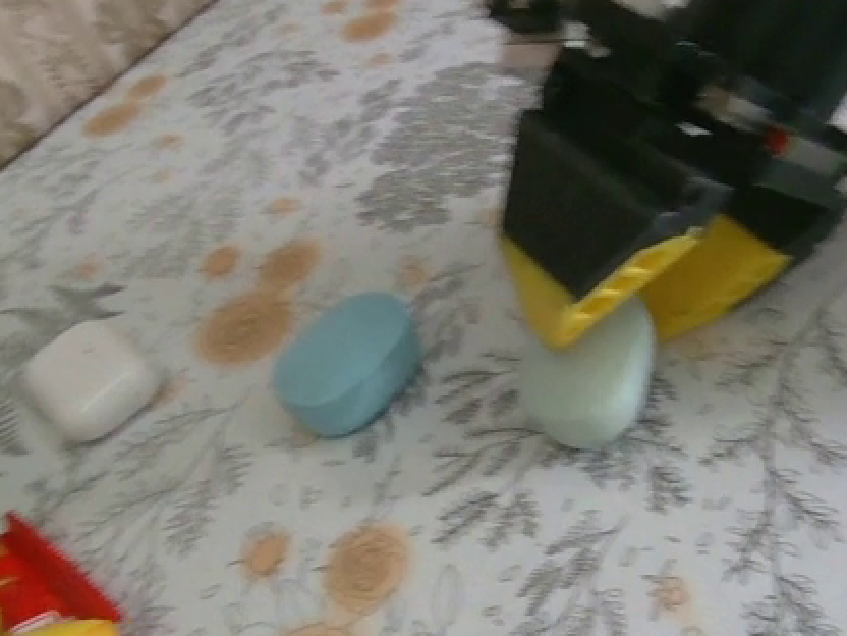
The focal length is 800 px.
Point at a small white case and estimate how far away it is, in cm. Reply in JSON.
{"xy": [88, 382], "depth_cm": 31.8}
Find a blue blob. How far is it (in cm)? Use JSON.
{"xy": [343, 372], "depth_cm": 28.5}
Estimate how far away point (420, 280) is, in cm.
35.0
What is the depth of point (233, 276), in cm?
38.0
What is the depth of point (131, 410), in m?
0.322
